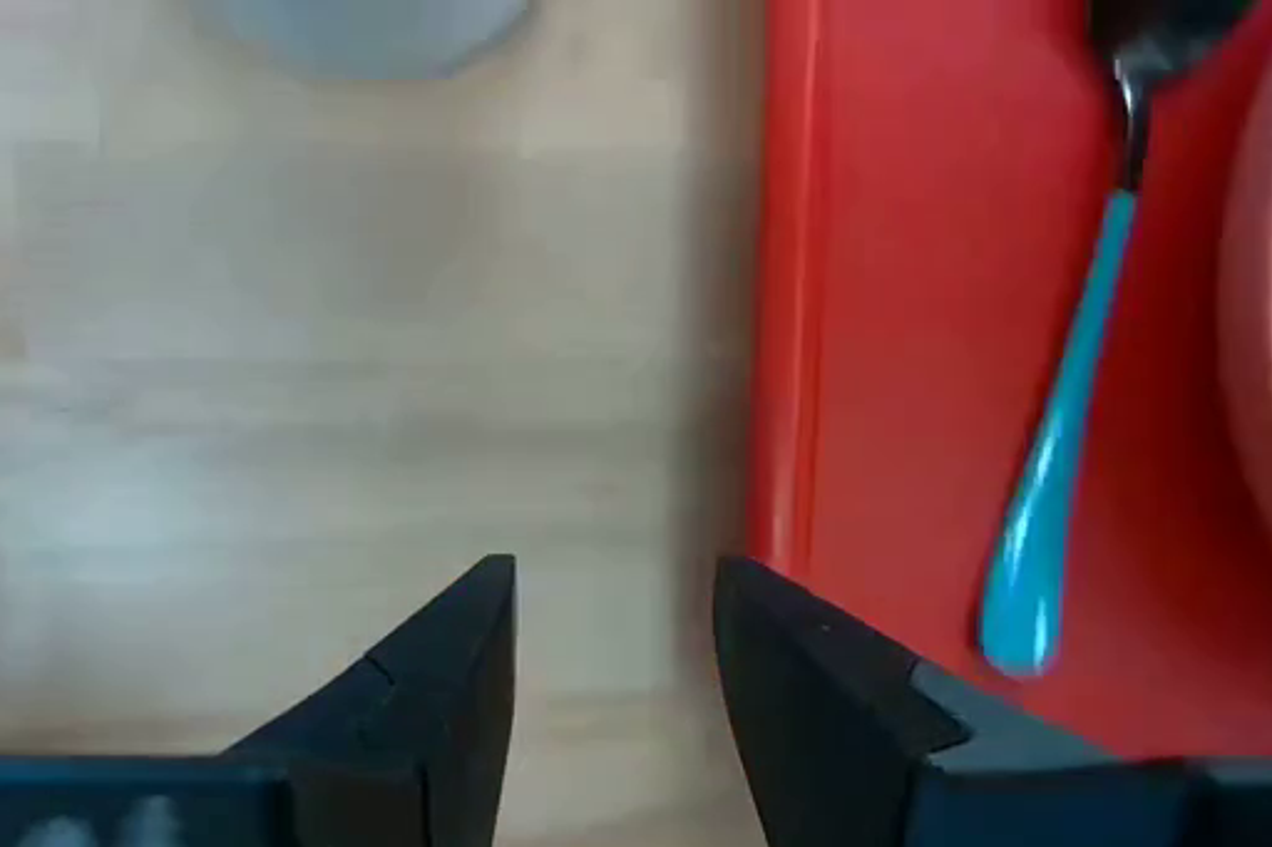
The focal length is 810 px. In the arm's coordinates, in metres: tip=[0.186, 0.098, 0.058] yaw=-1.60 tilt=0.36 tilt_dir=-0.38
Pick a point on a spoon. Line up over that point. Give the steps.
Spoon: pixel (1064, 425)
Where the gripper would land: (555, 535)
Error right in the image ≈ 0.124 m
Error up in the image ≈ 0.025 m
Image right, in the arm's axes = (cos(yaw), sin(yaw)) = (cos(-1.60), sin(-1.60)) = (-0.029, -1.000)
Image up, in the arm's axes = (-sin(yaw), cos(yaw)) = (1.000, -0.029)
Move = error right × image right + error up × image up = 0.124 × (-0.029, -1.000) + 0.025 × (1.000, -0.029) = (0.021, -0.125) m
Target = tip + move = (0.186, 0.098) + (0.021, -0.125) = (0.207, -0.027) m
Distance to move = √(0.021² + (-0.125)²) = 0.127 m
Lined up before moving (within 0.02 m)? 0.127 ≥ 0.02, so no
